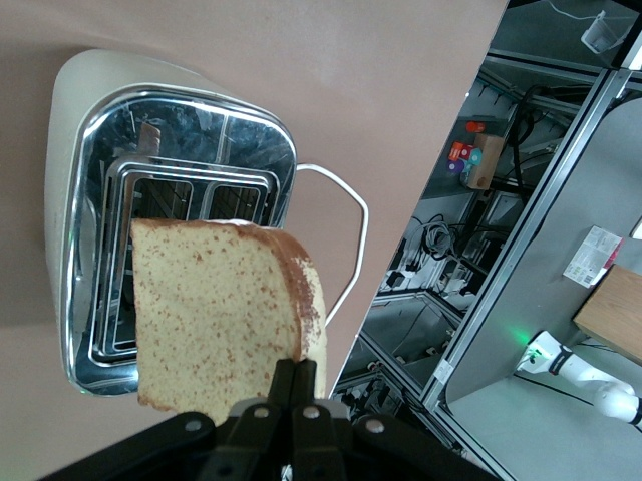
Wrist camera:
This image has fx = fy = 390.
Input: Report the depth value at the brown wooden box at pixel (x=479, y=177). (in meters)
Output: 1.760
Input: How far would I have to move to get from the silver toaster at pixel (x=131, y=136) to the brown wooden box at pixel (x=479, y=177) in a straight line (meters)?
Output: 1.759
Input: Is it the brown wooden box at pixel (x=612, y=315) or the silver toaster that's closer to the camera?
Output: silver toaster
